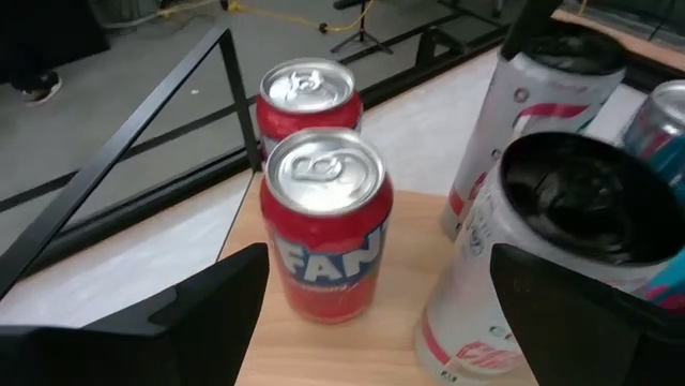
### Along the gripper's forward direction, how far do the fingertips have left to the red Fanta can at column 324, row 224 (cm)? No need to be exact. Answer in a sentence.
For the fingertips to be even with the red Fanta can at column 324, row 224, the arm must advance 4 centimetres.

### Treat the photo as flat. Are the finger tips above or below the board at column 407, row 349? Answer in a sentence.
The finger tips appear above the board at column 407, row 349 in the photo.

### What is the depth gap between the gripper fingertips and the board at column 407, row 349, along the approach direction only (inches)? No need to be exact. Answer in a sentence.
The gripper's remaining advance to be level with the board at column 407, row 349 is 3 inches.

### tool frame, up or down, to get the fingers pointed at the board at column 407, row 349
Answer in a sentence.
In gripper coordinates, the vertical direction toward the board at column 407, row 349 is down.

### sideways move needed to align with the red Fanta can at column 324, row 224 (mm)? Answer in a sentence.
Centering the tool tip on the red Fanta can at column 324, row 224 calls for a sideways translation of 19 millimetres left.

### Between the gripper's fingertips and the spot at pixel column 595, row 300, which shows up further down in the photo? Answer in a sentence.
In the photo, the spot at pixel column 595, row 300 appears further down.

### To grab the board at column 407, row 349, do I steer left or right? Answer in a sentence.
Horizontally, the board at column 407, row 349 is offset from the gripper to the right.

